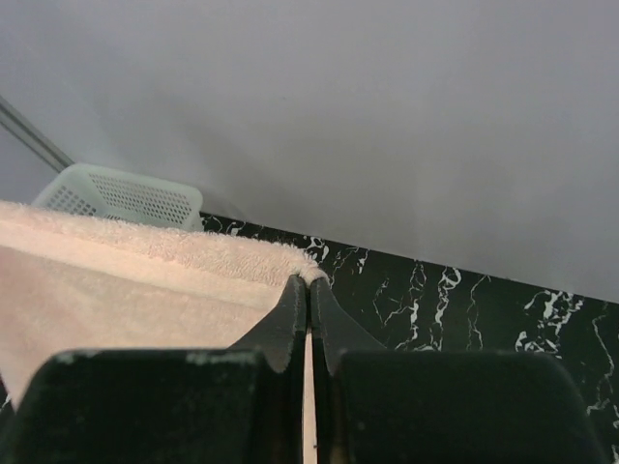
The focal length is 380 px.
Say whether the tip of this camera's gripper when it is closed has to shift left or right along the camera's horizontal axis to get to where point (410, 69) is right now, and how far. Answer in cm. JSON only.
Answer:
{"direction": "right", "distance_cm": 8.1}

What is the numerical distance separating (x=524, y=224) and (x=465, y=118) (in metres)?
0.16

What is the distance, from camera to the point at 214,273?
0.16 meters

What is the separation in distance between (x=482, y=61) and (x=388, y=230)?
283mm

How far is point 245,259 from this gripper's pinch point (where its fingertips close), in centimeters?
2.8

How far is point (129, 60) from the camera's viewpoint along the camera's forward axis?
42.1 cm

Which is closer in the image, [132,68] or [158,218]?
[132,68]

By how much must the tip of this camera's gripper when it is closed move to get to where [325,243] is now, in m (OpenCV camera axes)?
(0.022, -0.008, 0.479)

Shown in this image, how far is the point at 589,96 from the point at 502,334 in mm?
322

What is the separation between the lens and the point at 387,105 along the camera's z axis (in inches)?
13.69

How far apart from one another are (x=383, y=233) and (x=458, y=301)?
0.14 metres

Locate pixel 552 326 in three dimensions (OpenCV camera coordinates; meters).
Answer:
(0.309, 0.116, 0.484)

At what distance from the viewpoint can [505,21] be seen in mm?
251

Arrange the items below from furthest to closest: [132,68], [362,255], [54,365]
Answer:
1. [362,255]
2. [132,68]
3. [54,365]

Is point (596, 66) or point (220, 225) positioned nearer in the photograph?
point (596, 66)

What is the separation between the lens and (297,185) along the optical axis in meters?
0.52

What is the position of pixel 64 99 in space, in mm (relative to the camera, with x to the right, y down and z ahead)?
(-363, -200, 546)

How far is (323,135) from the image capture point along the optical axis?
1.361 ft

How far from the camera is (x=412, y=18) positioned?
0.890 ft

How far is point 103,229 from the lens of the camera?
0.17 metres

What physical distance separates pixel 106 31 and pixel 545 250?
54.8 centimetres

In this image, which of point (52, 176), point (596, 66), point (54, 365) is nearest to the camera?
point (54, 365)

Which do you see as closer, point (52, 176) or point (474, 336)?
point (474, 336)

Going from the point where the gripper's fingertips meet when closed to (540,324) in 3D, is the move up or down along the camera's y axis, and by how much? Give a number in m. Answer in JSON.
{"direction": "down", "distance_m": 0.095}

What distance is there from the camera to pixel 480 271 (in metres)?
0.54

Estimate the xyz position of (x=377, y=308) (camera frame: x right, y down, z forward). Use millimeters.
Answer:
(93, 105, 549)

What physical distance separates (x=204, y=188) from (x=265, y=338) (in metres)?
0.58
